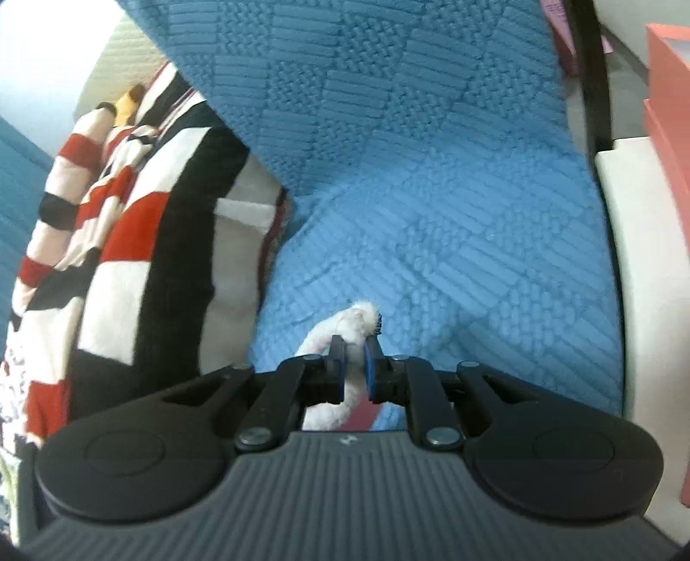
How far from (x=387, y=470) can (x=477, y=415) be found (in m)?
0.032

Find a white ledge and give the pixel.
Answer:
(638, 241)

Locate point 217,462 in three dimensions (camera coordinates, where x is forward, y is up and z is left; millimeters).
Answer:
(48, -34, 24)

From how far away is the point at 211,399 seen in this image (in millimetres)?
68

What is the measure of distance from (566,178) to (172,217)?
15.65 inches

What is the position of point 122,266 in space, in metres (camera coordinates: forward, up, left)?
(0.294, 0.010, 0.255)

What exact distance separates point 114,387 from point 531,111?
47.6 cm

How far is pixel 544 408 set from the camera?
0.060 m

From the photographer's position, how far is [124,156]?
18.95 inches

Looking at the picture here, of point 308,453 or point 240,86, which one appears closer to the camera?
point 308,453

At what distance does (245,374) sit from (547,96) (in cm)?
30.0

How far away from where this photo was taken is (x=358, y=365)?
4.89 inches

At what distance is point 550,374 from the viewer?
0.171 m

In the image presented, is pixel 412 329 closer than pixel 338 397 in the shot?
No

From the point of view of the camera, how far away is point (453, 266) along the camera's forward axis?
25.1 cm

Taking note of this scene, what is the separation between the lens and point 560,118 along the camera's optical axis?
22.0cm

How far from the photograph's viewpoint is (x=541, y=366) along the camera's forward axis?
17.7 centimetres

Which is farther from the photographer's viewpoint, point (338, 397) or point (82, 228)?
point (82, 228)
